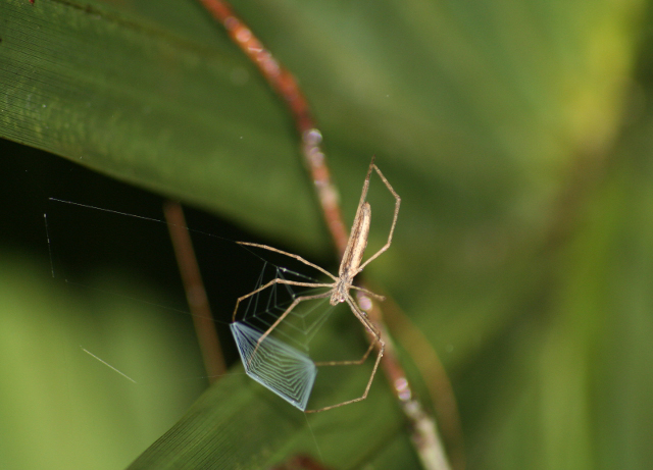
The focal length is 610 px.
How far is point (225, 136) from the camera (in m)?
0.096
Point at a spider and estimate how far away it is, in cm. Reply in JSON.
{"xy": [341, 281], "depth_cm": 12.8}
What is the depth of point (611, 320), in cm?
11.4
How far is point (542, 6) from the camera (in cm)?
11.7
